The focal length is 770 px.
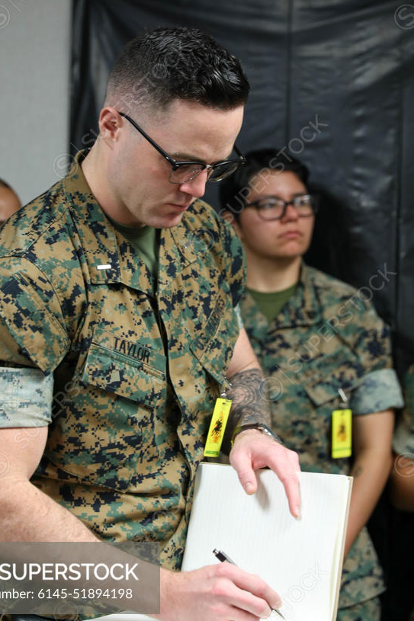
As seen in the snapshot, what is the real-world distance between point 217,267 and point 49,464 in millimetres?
519

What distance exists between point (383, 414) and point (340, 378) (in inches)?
6.7

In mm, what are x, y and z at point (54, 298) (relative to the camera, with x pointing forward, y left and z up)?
(1152, 228, 18)

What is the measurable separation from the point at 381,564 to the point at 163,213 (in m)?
1.83

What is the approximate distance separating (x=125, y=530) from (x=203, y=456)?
0.66 feet

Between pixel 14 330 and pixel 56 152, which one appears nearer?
pixel 14 330

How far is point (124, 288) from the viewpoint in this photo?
128 cm

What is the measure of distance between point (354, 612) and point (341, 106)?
1622mm

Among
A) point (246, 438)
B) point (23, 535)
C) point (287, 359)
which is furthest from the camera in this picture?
point (287, 359)

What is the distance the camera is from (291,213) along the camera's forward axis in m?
2.38

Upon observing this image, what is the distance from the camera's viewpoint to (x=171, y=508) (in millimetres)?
1301

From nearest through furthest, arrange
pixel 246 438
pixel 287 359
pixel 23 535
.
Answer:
pixel 23 535 < pixel 246 438 < pixel 287 359

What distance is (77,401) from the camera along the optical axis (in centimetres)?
122

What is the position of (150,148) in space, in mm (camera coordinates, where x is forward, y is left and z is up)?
(1198, 87, 250)

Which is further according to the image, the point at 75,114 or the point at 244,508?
the point at 75,114

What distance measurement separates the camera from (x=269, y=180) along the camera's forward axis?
242 centimetres

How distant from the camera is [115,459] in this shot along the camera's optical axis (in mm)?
1247

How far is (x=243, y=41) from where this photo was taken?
2639mm

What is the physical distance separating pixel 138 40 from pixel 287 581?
874mm

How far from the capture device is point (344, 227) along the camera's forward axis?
2.66 m

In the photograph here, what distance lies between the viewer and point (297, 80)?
264 centimetres

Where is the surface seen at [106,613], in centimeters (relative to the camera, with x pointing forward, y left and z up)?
(116, 15, -46)

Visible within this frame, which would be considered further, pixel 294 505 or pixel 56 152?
pixel 56 152
